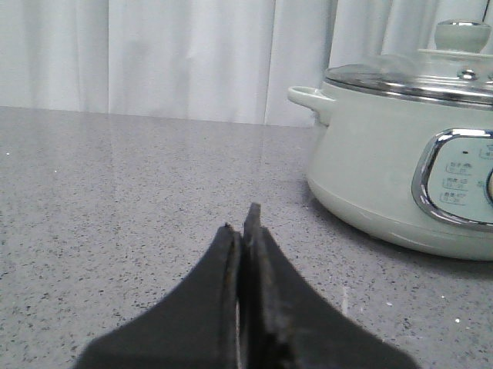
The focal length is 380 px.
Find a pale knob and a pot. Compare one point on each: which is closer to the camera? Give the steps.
Pale knob: pixel (462, 34), depth ≈ 34.2 cm
Pot: pixel (400, 170), depth ≈ 29.5 cm
Compare the depths: 29.5 < 34.2
Closer to the camera: pot
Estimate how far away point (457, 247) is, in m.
0.294
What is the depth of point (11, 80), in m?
0.737
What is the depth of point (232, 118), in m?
0.783
